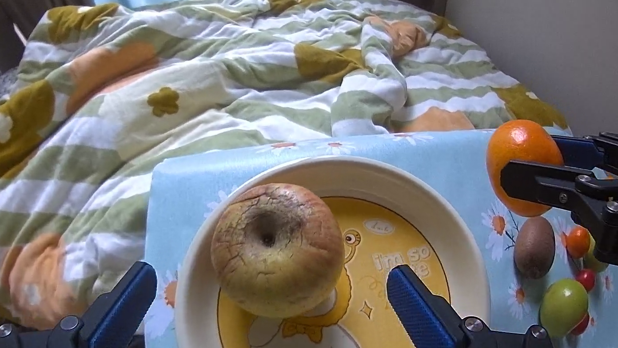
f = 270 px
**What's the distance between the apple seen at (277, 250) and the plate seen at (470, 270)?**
Roughly 14.0 centimetres in a straight line.

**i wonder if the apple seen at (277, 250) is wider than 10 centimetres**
No.

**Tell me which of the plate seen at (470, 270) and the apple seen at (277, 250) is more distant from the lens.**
Probably the plate.

